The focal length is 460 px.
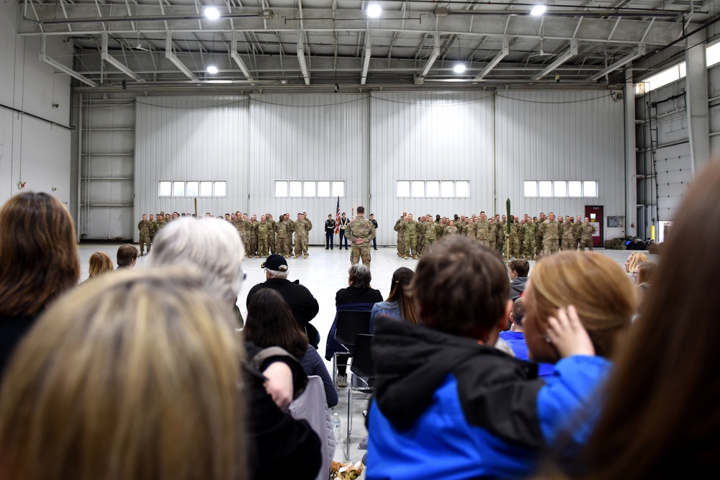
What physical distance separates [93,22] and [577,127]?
20067mm

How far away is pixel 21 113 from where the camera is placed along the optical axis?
17781 millimetres

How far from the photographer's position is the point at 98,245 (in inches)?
835

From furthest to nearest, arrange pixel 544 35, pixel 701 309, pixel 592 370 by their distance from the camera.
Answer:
pixel 544 35 → pixel 592 370 → pixel 701 309

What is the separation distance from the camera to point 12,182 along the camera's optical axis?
1736 centimetres

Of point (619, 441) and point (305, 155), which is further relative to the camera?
point (305, 155)

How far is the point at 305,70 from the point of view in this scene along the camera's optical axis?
1867 centimetres

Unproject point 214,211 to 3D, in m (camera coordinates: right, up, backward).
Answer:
(-6.88, 1.33, -21.56)

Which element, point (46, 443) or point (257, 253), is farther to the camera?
point (257, 253)

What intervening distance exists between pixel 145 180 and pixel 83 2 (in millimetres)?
7750

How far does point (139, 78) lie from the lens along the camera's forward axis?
20.2 metres

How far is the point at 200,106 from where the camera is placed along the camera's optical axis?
21.6m

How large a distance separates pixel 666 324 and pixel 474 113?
22.1 m

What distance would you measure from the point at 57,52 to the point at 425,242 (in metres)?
18.0

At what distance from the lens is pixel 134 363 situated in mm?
493

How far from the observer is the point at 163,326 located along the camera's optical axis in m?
0.53

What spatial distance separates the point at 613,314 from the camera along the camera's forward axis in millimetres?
1233

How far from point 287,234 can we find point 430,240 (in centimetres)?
531

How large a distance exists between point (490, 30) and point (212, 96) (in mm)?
12849

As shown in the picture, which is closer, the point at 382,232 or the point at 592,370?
the point at 592,370

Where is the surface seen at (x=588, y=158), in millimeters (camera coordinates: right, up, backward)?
(10576, 3764, -21125)

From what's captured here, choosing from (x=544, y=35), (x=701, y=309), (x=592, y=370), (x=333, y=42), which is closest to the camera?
(x=701, y=309)

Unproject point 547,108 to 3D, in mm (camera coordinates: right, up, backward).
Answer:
(8690, 6105, -21156)
